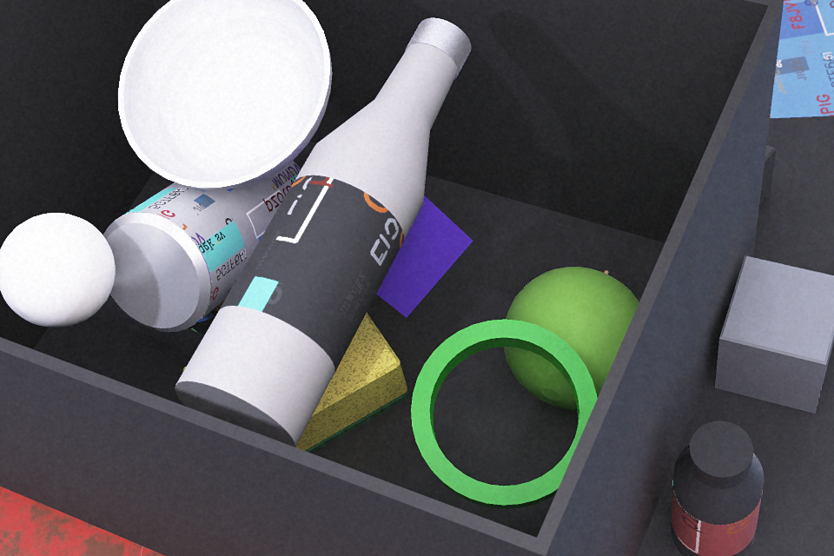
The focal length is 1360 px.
(1) Find the depth of the bowl at (224,89).
Solution: 74.3 cm
(2) Which is at less depth: the can at (189,248) or the surface at (616,410)?
Solution: the surface at (616,410)
(3) Estimate depth: the cube at (777,334).
Solution: 73.1 cm
(4) the surface at (133,281) vs the surface at (109,334), which is further away
Solution: the surface at (109,334)
(5) How far into the scene is the surface at (691,440), counting from the camera?
Solution: 65.9 cm
(6) Depth-wise, the surface at (48,179) or the surface at (617,384): which comes first?
Solution: the surface at (617,384)
